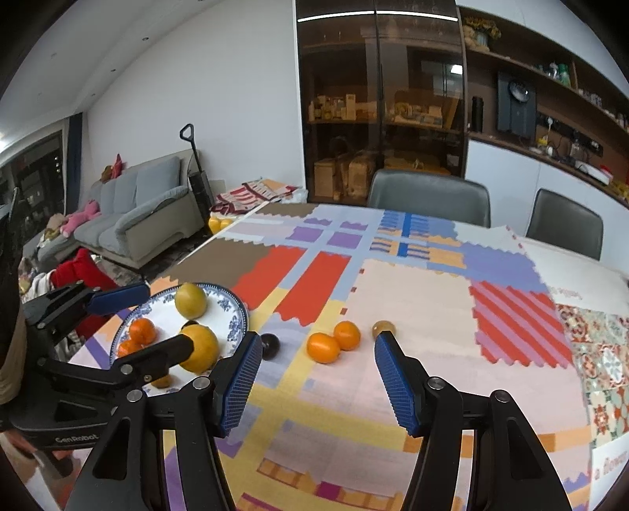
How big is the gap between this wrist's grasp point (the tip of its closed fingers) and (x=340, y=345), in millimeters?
143

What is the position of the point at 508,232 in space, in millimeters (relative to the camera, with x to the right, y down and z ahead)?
(539, -110, 524)

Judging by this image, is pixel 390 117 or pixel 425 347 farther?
pixel 390 117

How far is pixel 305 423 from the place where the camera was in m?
0.200

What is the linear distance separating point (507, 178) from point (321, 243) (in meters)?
0.993

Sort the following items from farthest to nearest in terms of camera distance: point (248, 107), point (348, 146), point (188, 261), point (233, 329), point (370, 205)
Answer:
1. point (248, 107)
2. point (348, 146)
3. point (370, 205)
4. point (188, 261)
5. point (233, 329)

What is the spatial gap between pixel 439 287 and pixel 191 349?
14.04 inches

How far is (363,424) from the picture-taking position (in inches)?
7.70

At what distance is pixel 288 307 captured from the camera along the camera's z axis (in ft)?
1.108

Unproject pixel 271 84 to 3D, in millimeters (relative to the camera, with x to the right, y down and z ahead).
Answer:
(-334, -1315, 1312)

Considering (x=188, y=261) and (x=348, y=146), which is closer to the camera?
(x=188, y=261)

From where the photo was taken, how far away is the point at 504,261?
1.341 ft

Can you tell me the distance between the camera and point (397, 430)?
0.186m

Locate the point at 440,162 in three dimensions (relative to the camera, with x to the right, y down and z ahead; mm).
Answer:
(677, -602, 1132)

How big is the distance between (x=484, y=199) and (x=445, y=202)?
13.3 cm

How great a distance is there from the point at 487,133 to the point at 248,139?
1670mm

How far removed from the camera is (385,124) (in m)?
1.019

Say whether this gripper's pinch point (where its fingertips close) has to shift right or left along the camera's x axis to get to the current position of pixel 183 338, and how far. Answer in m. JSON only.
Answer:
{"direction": "left", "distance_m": 0.083}

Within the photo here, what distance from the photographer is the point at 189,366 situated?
0.221 metres

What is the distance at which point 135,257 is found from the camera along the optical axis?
1.501m

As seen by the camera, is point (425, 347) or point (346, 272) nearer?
point (425, 347)

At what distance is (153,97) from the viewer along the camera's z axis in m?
1.592

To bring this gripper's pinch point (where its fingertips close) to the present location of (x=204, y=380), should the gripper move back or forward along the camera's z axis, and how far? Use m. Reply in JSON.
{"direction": "back", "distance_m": 0.057}

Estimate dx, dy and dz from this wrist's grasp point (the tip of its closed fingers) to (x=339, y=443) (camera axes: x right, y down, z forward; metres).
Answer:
(0.018, 0.121, 0.052)

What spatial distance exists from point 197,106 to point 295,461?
234.9 cm

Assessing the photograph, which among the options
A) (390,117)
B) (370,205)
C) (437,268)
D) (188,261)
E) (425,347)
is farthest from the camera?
(390,117)

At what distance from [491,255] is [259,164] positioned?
1.716 metres
